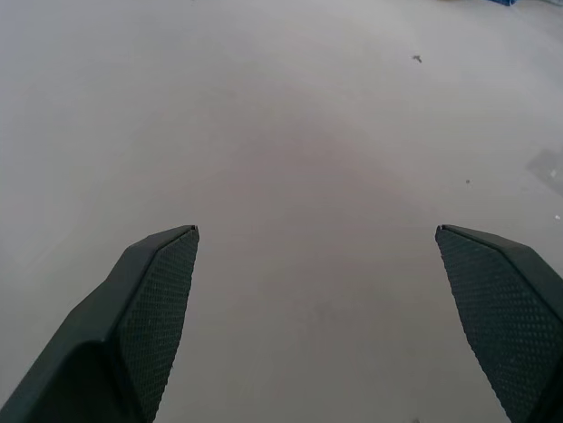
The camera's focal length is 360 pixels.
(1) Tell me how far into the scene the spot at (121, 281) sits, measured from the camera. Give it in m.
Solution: 0.067
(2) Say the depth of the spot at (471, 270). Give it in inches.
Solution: 3.3
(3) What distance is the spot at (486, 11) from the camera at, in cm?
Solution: 32.1
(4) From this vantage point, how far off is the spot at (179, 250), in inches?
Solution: 3.4
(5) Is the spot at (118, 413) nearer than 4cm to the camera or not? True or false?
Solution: False.
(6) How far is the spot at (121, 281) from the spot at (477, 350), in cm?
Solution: 7.9
